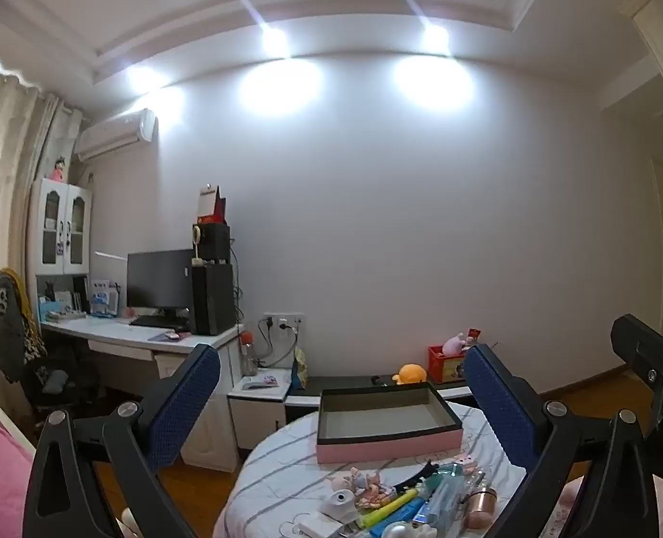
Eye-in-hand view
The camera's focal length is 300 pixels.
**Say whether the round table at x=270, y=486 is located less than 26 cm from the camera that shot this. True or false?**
false

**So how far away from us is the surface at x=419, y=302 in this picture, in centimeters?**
167.1 cm.

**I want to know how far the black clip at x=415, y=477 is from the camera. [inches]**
Around 14.4 in.

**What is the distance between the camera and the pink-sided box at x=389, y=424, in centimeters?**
The depth is 59.3 cm.

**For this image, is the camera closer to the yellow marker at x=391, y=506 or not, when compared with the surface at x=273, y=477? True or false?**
true

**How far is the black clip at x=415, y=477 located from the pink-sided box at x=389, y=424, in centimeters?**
It's about 22.9 cm.

